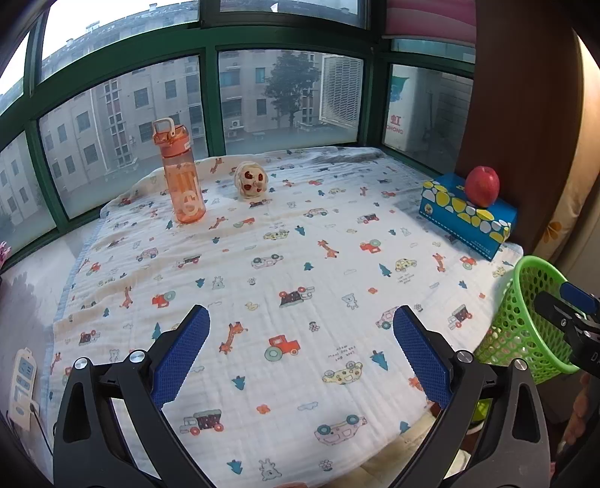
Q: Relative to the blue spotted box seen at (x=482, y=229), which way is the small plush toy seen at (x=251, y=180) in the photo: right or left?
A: left
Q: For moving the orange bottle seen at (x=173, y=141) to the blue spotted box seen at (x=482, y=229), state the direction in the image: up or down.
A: down
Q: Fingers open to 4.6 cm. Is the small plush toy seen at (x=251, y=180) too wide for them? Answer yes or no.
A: yes
